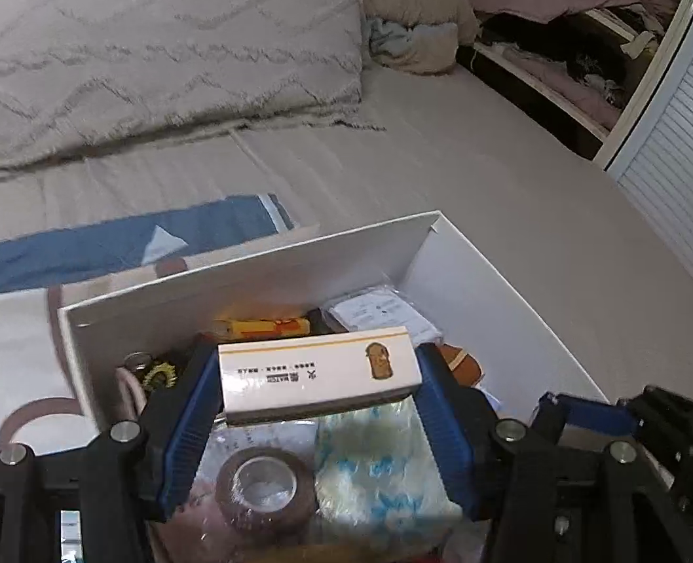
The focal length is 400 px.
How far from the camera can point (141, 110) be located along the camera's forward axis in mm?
395

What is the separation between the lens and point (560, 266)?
52.2 centimetres

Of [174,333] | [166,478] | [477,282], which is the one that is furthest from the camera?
[477,282]

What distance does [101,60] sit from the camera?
34.8cm

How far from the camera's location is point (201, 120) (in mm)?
454

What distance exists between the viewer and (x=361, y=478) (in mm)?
172

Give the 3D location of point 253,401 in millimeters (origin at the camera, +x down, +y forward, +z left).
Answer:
(31, 97, 23)

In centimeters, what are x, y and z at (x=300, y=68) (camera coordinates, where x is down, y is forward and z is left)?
(-30.6, 51.9, 6.2)

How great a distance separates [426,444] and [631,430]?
125mm

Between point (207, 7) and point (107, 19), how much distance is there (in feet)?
0.439

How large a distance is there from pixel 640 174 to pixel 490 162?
0.469m

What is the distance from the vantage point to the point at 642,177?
2.473ft

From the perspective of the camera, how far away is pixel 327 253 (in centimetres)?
24.8

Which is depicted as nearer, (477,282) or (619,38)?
(477,282)

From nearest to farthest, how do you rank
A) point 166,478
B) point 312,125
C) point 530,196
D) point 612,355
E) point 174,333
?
point 166,478, point 174,333, point 612,355, point 312,125, point 530,196

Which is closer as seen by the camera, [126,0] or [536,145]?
[126,0]

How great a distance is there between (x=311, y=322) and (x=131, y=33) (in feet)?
1.317

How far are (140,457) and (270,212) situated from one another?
0.328 metres

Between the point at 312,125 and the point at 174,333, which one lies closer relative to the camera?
the point at 174,333

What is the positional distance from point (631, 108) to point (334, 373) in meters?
0.992

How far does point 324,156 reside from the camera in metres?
0.519

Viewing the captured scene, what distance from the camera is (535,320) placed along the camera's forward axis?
10.09 inches

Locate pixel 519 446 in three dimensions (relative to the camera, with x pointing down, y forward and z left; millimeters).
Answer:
(34, 73, -36)
